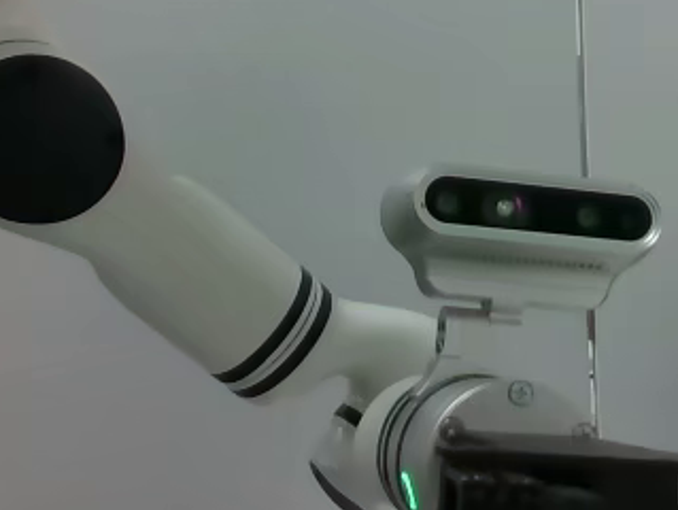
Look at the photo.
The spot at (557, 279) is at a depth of 49.1 cm.
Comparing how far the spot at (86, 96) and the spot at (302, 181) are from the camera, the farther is the spot at (302, 181).
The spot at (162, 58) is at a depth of 84.1 cm.
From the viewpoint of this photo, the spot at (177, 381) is 86.0 cm away.
